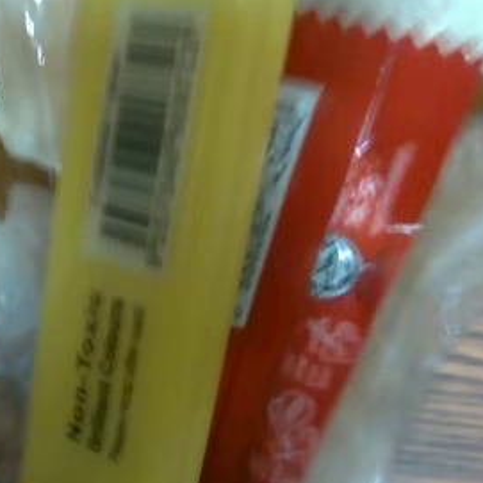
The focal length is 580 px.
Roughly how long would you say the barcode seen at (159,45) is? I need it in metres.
0.029 m
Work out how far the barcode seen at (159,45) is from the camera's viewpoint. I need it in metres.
0.067 m
